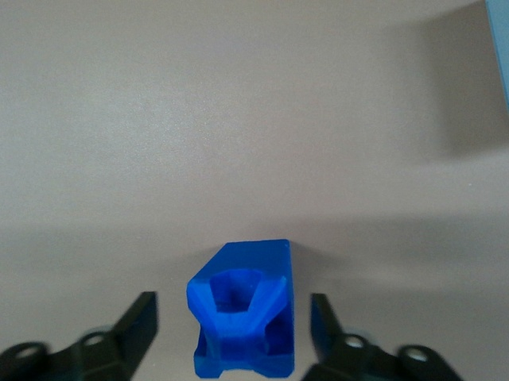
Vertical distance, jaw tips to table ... 0.06 meters
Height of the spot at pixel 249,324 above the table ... 0.09 meters
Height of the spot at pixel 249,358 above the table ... 0.09 meters
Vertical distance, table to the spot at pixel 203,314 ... 0.09 meters
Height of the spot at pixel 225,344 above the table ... 0.09 meters
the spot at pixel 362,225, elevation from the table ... 0.00 meters
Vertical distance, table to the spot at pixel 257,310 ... 0.08 meters
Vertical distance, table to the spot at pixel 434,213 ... 0.00 meters
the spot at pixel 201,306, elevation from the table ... 0.09 meters
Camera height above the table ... 0.21 meters
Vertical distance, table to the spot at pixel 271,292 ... 0.08 meters
